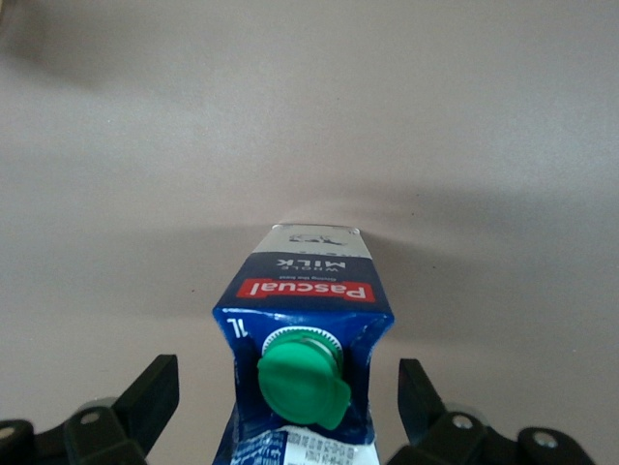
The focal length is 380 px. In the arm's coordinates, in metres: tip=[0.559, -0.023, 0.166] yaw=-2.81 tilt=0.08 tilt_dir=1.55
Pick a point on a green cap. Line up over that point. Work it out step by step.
Green cap: at (301, 386)
Where the gripper would land: (289, 378)
Offset right in the image ≈ 0.008 m
Offset up in the image ≈ 0.016 m (measured parallel to the ground, though from here the point appears below the landing spot)
Image right, in the arm's axes = (cos(yaw), sin(yaw)) = (cos(-2.81), sin(-2.81)) = (-0.946, -0.326)
Image up, in the arm's axes = (-sin(yaw), cos(yaw)) = (0.326, -0.946)
Move = offset right × image right + offset up × image up = 0.008 × (-0.946, -0.326) + 0.016 × (0.326, -0.946) = (-0.002, -0.018) m
Goal = tip + move = (0.559, -0.023) + (-0.002, -0.018) = (0.557, -0.041) m
Distance to move = √((-0.002)² + (-0.018)²) = 0.018 m
Lined up already (within 0.02 m)? 0.018 < 0.02, so yes
